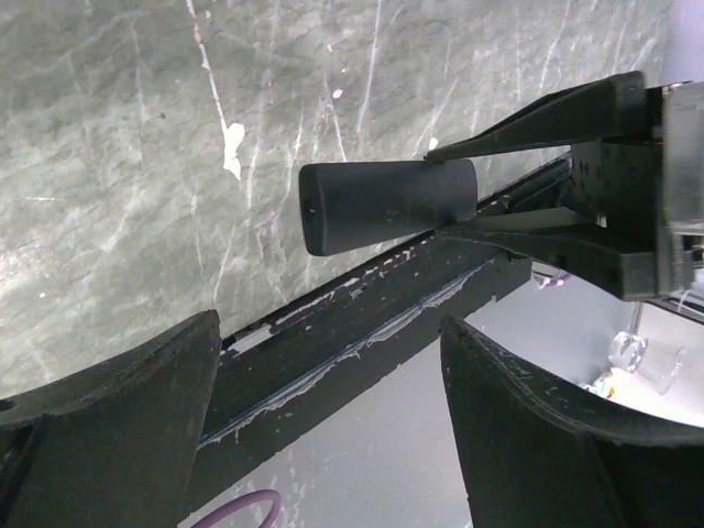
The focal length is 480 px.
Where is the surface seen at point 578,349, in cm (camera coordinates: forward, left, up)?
(74.4, -35.5, -13.4)

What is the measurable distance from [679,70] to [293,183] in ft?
2.02

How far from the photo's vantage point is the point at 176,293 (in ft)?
0.97

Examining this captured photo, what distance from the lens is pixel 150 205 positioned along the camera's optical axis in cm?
26.7

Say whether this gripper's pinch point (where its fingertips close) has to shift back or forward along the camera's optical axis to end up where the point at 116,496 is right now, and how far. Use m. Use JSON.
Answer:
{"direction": "back", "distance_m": 0.067}

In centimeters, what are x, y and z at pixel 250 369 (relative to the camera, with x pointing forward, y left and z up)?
(35.0, 7.5, -7.8)

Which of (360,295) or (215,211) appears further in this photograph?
(360,295)

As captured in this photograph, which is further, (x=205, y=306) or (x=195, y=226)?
(x=205, y=306)

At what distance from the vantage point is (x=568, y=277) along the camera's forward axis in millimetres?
615

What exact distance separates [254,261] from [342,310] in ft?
0.32

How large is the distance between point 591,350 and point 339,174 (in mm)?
724

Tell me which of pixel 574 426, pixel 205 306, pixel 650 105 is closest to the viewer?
pixel 574 426

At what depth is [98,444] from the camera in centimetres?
7.7

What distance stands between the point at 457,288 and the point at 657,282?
0.29 meters

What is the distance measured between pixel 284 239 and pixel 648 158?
0.731 feet

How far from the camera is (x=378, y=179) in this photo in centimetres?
22.4

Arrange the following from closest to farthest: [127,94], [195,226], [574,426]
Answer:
[574,426], [127,94], [195,226]

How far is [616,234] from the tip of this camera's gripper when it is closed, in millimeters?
142

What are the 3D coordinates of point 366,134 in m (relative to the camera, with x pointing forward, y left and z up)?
(0.347, -0.011, 0.094)

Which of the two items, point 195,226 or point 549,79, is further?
point 549,79

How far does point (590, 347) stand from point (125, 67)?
2.522 feet

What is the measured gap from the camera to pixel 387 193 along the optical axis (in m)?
0.23

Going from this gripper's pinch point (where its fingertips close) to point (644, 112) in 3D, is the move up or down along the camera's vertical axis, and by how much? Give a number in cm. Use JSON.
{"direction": "up", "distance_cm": 7.5}

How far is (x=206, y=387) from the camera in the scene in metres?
0.14

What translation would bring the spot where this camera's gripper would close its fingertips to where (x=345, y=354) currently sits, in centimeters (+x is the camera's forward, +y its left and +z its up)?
(25.5, -0.2, -5.9)

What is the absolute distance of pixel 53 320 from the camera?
0.26 metres

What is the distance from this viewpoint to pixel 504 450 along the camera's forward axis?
0.291 feet
